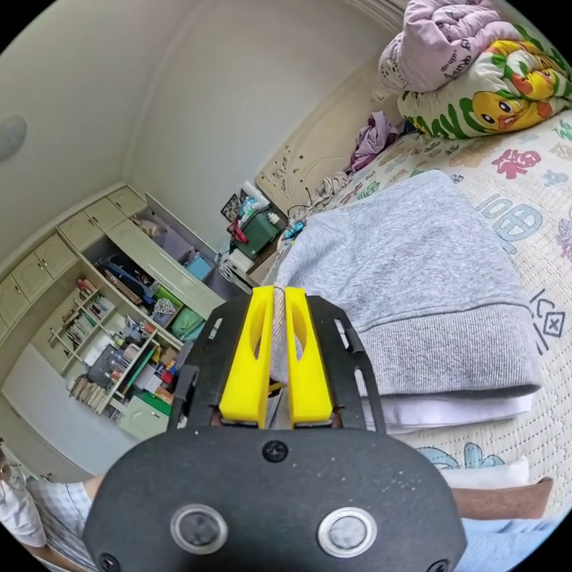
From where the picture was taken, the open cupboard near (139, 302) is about 1.90 meters away.
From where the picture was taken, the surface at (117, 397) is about 1.39 meters away.
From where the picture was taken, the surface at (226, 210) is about 2.20 meters away.
